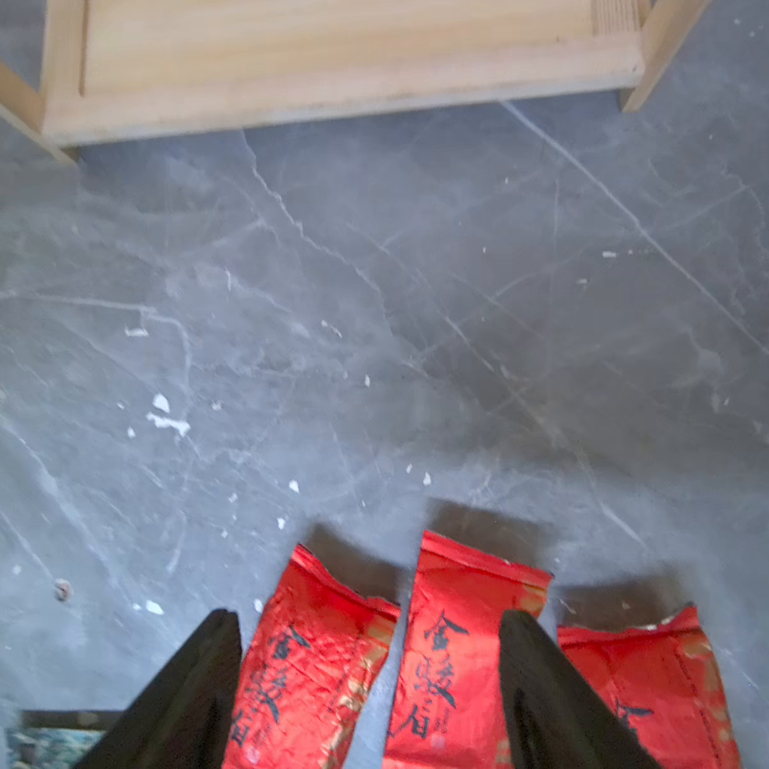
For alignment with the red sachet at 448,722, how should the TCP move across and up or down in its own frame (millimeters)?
35 right; 110 down
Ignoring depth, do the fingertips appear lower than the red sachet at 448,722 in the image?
no
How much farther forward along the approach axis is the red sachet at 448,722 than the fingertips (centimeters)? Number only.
4
